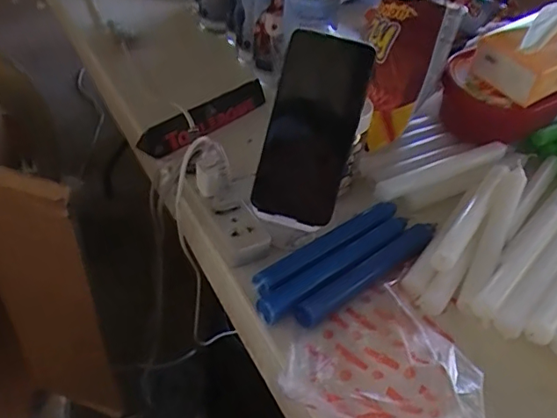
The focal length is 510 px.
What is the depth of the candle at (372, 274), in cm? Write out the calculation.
Edge pixels: (297, 321), (434, 227)
Actual span across the view ~ 15.9 cm
Span in the image = sqrt((434 - 297)**2 + (321 - 227)**2) = 166 px
Distance = focal length * actual span / span in the image = 510 * 15.9 / 166 = 48.8 cm
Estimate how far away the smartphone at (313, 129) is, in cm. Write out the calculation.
Edge pixels: (336, 36), (289, 227)
Actual span across the view ~ 18.0 cm
Span in the image = sqrt((336 - 289)**2 + (227 - 36)**2) = 197 px
Distance = focal length * actual span / span in the image = 510 * 18.0 / 197 = 46.6 cm
